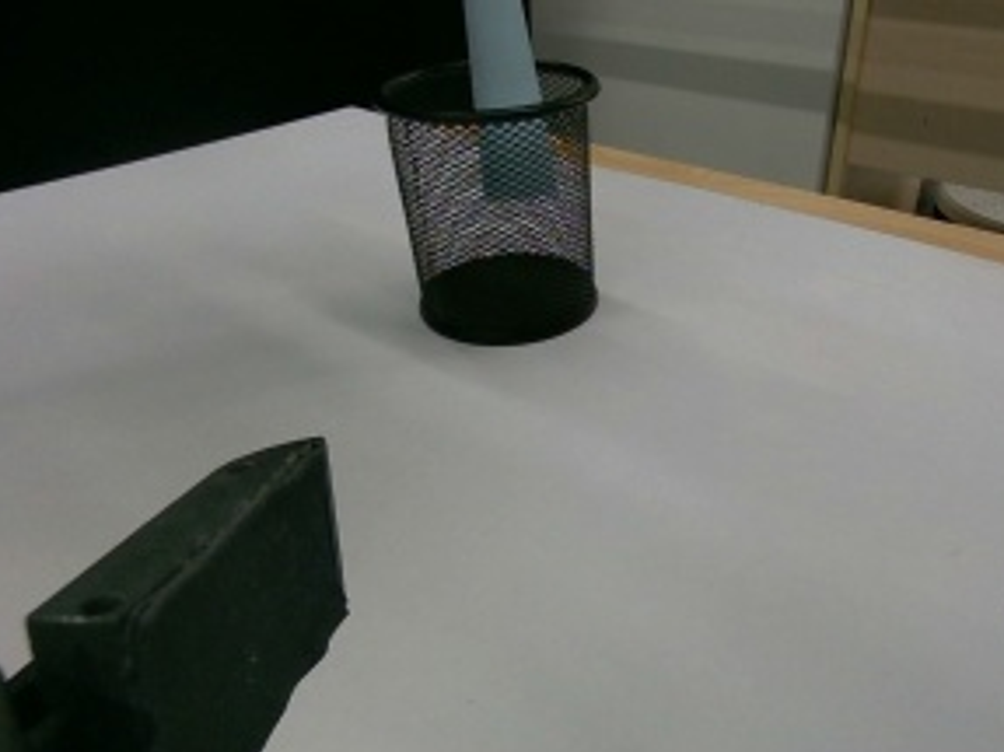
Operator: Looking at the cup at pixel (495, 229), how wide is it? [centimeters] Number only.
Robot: 7.6
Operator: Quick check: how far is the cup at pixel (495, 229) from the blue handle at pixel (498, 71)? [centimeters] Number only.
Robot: 6.9
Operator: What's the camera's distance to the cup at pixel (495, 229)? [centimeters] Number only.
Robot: 30.2
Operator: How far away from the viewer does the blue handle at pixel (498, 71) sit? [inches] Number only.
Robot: 12.4
